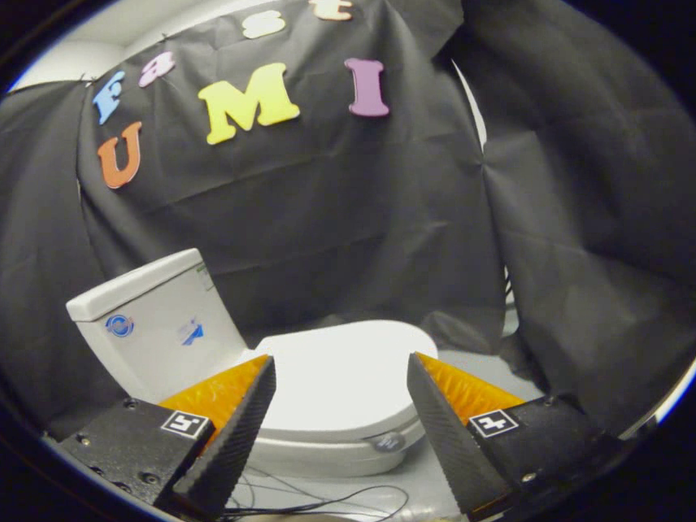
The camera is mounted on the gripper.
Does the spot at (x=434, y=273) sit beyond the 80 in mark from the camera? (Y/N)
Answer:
N
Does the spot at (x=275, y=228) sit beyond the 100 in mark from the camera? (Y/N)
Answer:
N
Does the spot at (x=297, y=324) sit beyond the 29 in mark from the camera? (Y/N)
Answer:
Y
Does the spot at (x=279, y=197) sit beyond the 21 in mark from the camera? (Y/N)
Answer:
Y
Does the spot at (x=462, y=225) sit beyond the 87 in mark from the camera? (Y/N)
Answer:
N
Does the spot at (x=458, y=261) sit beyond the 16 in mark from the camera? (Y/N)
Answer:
Y
